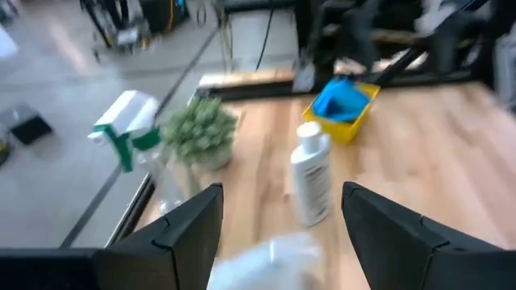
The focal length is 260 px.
Sideways distance, fingertips to the yellow basket @ (343, 131) (metres)? Answer: 0.156 meters to the right.
Along the gripper's pointing direction, how far is the fingertip plane from the white bottle @ (309, 157) (metres)? Answer: Around 0.213 meters.
Which way should I jog the tool to line it up with the white bottle @ (309, 157), left or right? Answer: Right.
